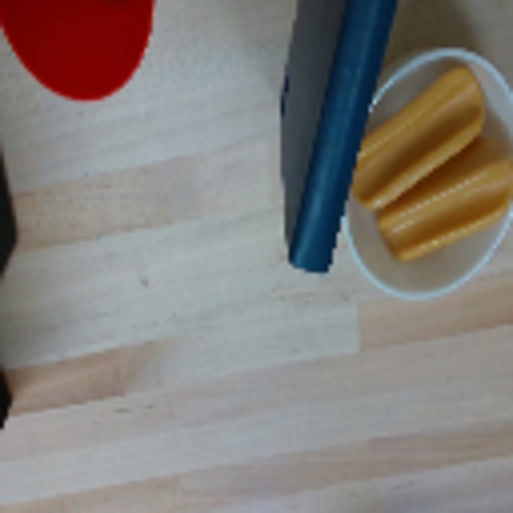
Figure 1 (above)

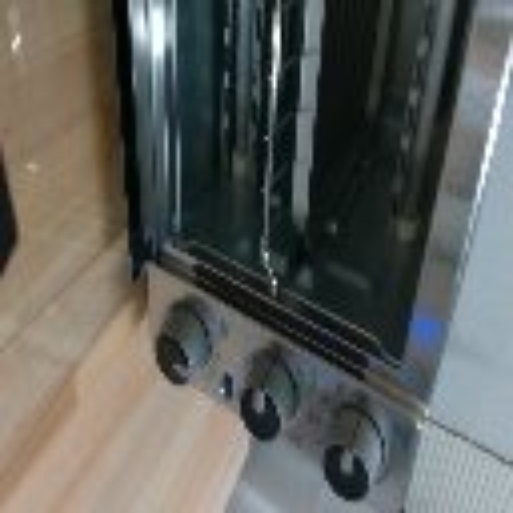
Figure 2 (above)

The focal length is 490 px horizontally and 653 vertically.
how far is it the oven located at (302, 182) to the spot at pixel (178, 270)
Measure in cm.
9.9
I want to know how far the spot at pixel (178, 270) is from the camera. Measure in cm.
34.4
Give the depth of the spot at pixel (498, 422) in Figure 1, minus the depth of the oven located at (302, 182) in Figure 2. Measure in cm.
12.4
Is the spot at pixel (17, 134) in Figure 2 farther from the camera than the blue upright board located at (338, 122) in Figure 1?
Yes
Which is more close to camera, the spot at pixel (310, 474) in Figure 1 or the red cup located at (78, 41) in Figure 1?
red cup located at (78, 41) in Figure 1
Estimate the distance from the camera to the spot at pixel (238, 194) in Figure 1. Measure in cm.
35.4
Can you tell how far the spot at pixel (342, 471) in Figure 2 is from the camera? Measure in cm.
29.7
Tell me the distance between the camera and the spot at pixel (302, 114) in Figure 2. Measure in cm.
29.8
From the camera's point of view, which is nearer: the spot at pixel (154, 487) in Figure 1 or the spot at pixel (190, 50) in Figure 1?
spot at pixel (190, 50) in Figure 1
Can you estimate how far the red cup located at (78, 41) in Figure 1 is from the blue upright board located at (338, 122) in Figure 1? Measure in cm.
13.9
